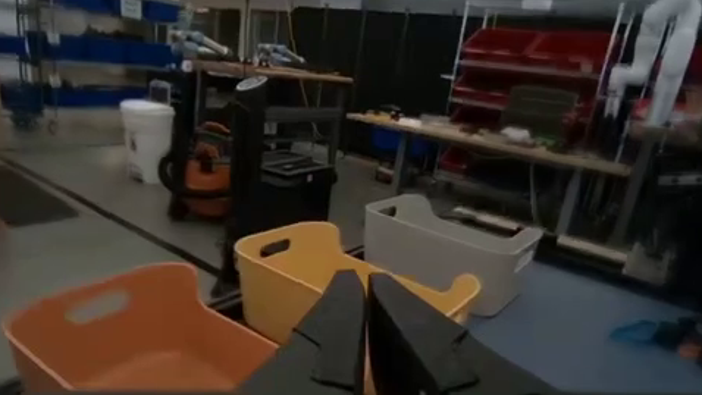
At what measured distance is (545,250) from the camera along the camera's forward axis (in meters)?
0.742

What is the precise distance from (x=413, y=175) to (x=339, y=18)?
1.872m

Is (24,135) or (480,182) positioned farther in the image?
(24,135)

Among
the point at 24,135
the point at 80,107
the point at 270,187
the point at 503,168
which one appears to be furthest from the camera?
the point at 80,107

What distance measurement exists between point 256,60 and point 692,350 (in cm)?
366.8

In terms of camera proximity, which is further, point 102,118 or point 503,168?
point 102,118

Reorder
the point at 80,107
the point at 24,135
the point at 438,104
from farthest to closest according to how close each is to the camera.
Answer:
the point at 80,107 > the point at 24,135 > the point at 438,104

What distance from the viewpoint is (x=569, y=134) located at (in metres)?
2.941

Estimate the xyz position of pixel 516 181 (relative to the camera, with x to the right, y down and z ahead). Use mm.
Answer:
(1082, -103, 3197)

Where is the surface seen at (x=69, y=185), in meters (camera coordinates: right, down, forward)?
(-2.063, -0.087, 3.365)

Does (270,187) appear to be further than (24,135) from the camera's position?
No

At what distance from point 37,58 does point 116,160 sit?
1.303 meters

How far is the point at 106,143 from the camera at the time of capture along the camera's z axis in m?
4.723

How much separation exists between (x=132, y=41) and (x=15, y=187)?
2.178 m

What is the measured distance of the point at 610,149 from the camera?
2.655 meters

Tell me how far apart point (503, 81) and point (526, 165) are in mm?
731

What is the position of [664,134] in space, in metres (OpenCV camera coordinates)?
(1.427, -0.286, 2.244)

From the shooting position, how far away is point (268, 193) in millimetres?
2385

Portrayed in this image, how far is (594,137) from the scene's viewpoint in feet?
9.337

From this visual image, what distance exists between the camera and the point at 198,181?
9.584 ft

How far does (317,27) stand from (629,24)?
280.7 centimetres

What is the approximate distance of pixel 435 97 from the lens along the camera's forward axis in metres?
4.002

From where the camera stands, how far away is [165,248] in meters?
2.560
